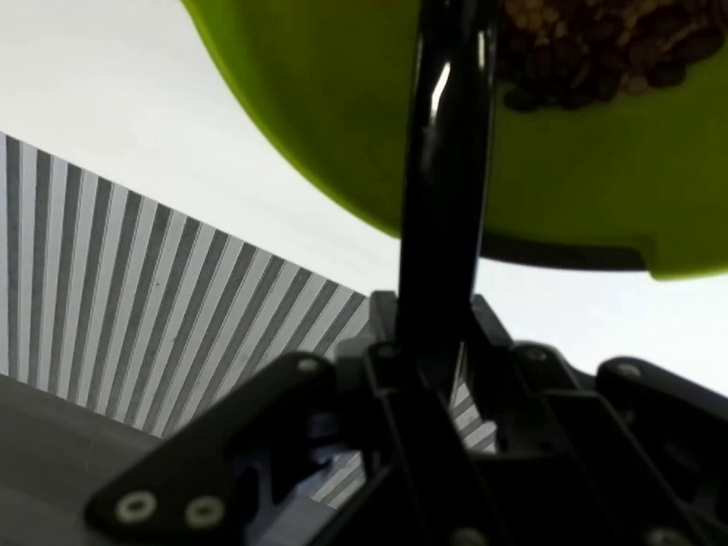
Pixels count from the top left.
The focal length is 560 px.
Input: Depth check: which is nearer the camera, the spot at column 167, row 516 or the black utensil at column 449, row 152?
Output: the spot at column 167, row 516
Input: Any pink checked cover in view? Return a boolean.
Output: false
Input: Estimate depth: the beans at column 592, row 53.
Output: 0.192 m
